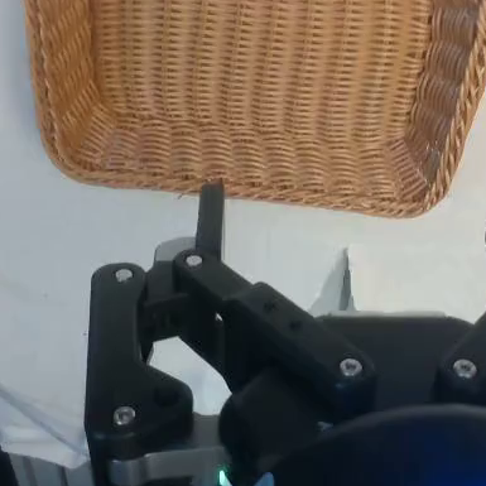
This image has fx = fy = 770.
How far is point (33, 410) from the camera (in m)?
0.880
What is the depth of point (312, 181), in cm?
58.7
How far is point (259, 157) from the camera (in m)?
0.593
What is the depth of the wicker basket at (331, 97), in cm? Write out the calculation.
True size ≈ 29.8 cm
Opposite edges: (37, 102), (477, 102)
Size in the image = 477 - 37 = 440 px
Distance = focal length · true size / size in the image = 770 · 29.8 / 440 = 52.1 cm
